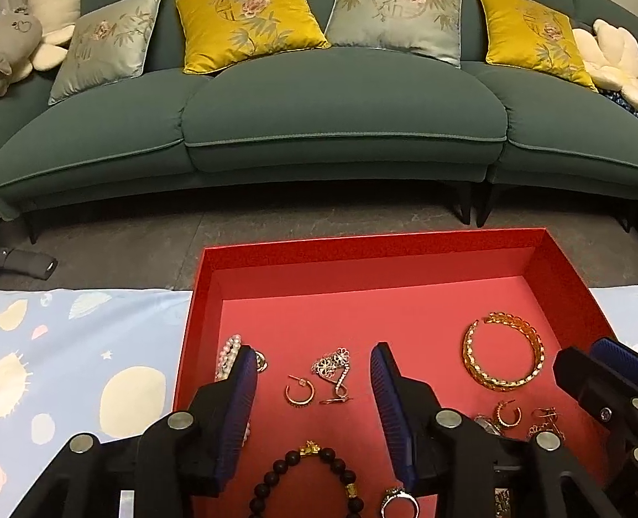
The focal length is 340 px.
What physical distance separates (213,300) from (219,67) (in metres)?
0.859

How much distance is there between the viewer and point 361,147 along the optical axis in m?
0.661

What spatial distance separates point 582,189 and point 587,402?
3.030ft

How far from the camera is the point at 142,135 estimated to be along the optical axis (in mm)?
642

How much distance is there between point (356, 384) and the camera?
0.187 meters

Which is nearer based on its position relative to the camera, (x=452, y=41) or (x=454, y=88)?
(x=454, y=88)

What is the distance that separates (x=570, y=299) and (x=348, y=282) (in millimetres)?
157

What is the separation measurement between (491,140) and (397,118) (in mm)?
221

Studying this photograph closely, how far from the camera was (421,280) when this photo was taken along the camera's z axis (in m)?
0.234

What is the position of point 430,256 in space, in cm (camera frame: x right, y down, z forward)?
(7.4, -0.2, 22.1)

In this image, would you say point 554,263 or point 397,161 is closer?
point 554,263

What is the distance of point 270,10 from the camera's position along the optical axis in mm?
804

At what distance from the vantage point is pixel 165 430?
70 mm

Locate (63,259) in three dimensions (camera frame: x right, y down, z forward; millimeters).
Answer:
(-796, -6, 856)

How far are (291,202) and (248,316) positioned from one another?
0.794 meters

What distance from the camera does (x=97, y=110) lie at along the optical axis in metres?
0.686

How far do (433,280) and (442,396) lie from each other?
8.6cm

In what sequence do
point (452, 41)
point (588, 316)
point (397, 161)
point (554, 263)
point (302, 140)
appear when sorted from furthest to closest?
point (452, 41) > point (397, 161) > point (302, 140) > point (554, 263) > point (588, 316)

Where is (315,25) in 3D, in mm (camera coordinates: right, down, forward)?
(-7, -708, 863)

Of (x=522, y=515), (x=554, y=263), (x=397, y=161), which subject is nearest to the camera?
(x=522, y=515)

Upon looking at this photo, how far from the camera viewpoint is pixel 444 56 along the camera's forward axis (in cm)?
84.3

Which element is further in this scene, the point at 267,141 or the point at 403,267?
the point at 267,141

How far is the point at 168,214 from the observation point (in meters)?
0.979
